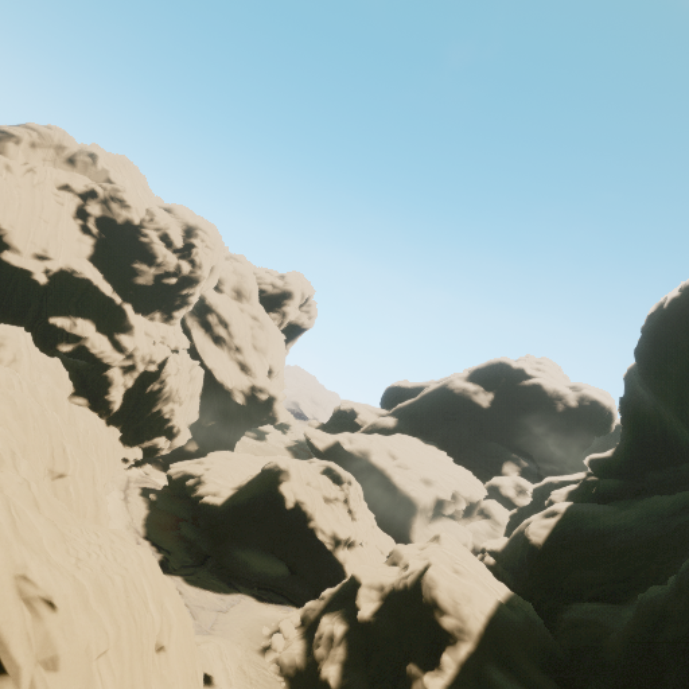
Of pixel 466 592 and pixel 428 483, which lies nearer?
pixel 466 592

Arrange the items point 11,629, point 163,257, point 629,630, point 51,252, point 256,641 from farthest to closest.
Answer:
point 163,257 → point 51,252 → point 256,641 → point 629,630 → point 11,629

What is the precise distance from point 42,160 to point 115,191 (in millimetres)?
9321

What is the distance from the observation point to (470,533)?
245 ft

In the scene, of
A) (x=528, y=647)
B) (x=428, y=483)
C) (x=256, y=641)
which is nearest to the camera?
(x=528, y=647)

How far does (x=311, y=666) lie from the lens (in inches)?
1136

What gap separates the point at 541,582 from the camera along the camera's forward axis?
37.1 m

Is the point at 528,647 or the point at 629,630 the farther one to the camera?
the point at 528,647

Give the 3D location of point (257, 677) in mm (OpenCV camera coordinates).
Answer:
(-5963, 22527, 28327)

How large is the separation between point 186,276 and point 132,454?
26.2 metres

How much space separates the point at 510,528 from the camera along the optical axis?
5779 cm

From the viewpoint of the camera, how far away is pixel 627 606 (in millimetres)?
30174

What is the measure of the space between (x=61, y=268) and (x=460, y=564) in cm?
5378

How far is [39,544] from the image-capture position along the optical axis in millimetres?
13456

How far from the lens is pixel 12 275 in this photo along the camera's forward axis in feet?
153

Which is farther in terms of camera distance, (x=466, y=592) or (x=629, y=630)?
(x=466, y=592)

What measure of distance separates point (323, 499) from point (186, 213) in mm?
49832

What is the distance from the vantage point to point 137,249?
5843 centimetres

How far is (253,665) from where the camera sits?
2931cm

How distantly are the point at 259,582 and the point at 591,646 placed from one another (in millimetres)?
27353

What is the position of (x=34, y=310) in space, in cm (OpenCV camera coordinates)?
(-3703, -405, 4844)

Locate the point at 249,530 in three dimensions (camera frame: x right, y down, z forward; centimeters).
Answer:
(-1009, 1954, 4406)

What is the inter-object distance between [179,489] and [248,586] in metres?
16.5
